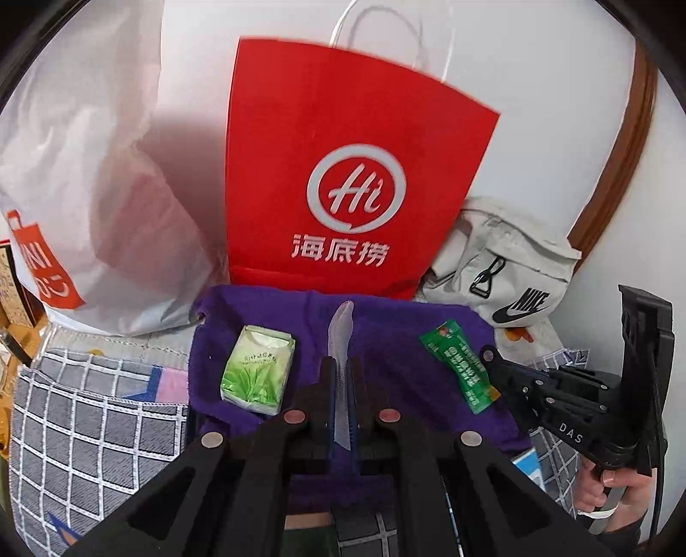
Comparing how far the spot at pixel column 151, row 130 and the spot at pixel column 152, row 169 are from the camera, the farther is the spot at pixel column 151, row 130.
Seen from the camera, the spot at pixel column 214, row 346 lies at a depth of 214 millimeters.
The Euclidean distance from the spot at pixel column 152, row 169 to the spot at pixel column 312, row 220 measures 153 millimeters.
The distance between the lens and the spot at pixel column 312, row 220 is 230 millimeters.
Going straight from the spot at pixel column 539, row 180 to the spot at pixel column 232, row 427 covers 587 millimeters.
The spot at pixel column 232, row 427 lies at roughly 186 millimeters from the camera.
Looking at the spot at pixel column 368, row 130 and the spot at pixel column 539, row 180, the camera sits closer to the spot at pixel column 368, row 130.
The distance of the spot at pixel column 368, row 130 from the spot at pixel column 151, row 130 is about 261 millimeters.
